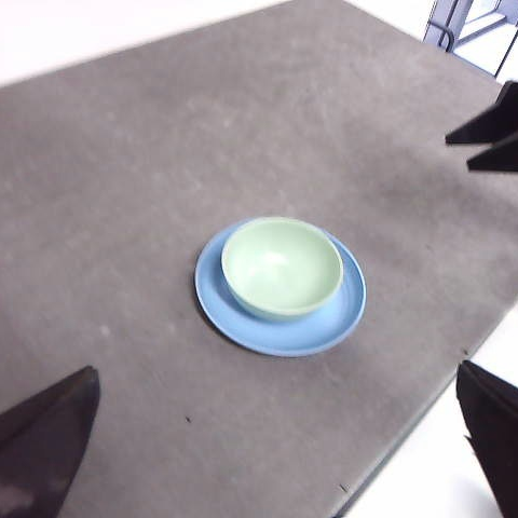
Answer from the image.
**Question:** The plate at x=299, y=334, left of the hand or right of it?
**Answer:** right

**Question:** what's the forward distance to the plate at x=299, y=334 from the fingertips along the approach axis
[inches] Digits only.
**Answer:** 14.6

